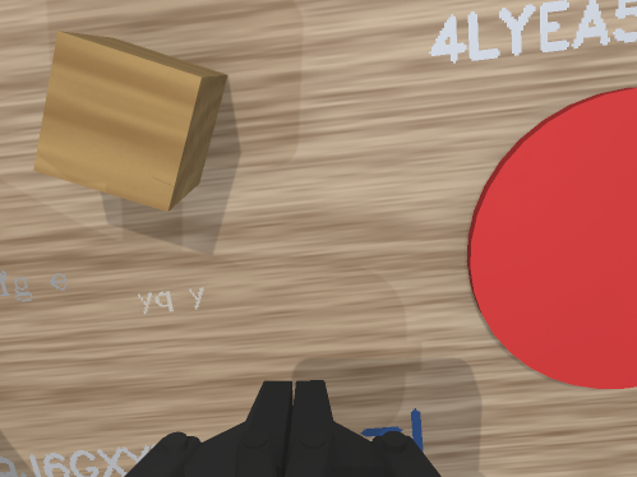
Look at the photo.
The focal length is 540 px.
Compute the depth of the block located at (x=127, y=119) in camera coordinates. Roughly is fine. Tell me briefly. It's roughly 12 centimetres from the lens.
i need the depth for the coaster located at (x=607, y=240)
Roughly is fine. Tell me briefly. 15 centimetres, roughly.
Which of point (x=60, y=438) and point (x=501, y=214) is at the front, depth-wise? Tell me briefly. Point (x=501, y=214) is nearer the lens.
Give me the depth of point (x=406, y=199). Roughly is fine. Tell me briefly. Maybe 15 centimetres.
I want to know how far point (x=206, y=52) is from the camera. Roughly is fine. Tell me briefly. 14 centimetres from the camera.
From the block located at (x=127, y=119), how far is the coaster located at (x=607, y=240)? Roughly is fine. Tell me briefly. About 13 centimetres apart.
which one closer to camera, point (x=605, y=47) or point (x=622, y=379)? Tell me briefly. The nearer one is point (x=605, y=47).
